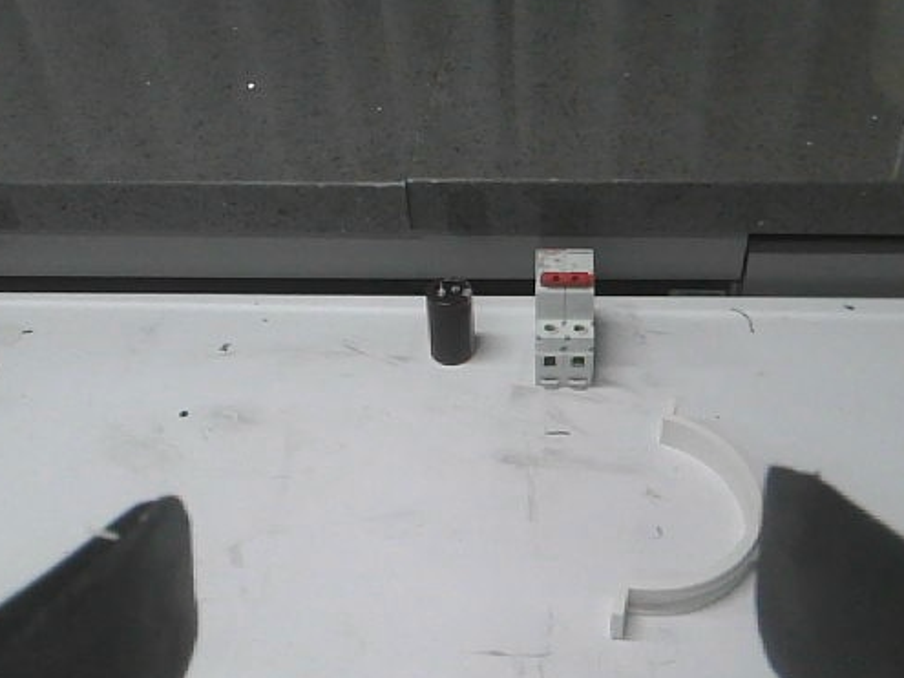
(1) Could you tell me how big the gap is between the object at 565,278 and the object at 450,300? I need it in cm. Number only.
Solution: 4.1
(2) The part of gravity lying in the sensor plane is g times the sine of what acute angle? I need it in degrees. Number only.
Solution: 50
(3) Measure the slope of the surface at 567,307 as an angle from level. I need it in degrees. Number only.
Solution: 87
